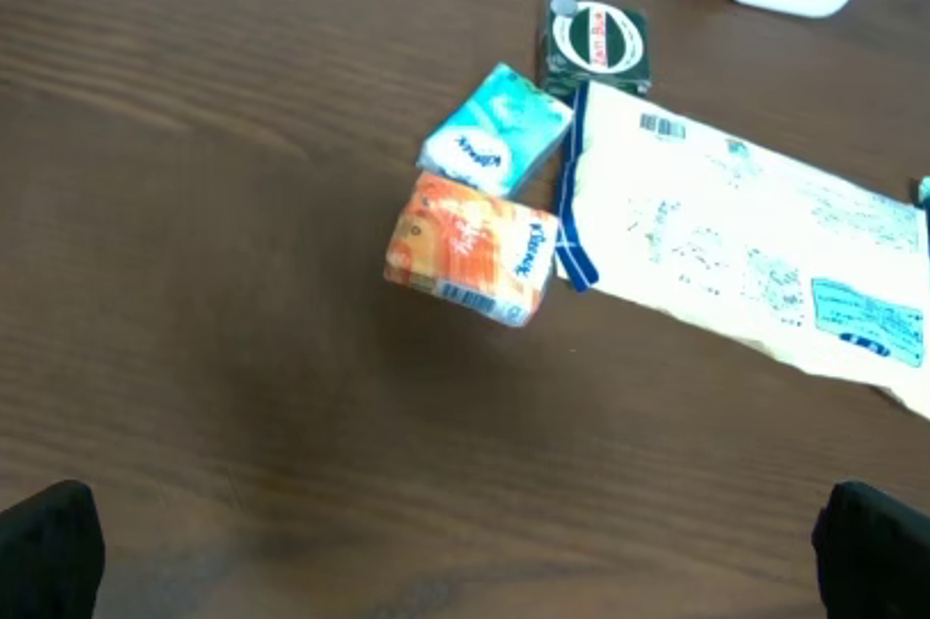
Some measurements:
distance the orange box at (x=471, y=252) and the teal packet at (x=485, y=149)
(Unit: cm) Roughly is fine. 6 cm
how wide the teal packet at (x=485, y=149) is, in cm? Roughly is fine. 5 cm
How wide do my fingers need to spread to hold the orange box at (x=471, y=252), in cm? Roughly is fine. 7 cm
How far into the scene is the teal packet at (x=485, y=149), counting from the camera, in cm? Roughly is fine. 37 cm
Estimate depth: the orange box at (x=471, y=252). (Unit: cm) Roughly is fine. 35 cm
